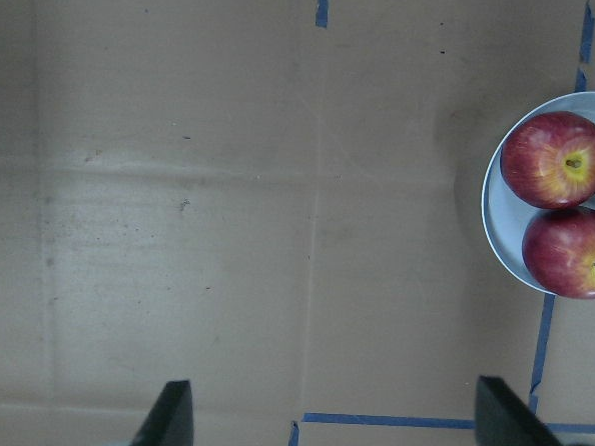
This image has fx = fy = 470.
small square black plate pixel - Can't see any small square black plate
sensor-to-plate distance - 42.2cm
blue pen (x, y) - Not in the image
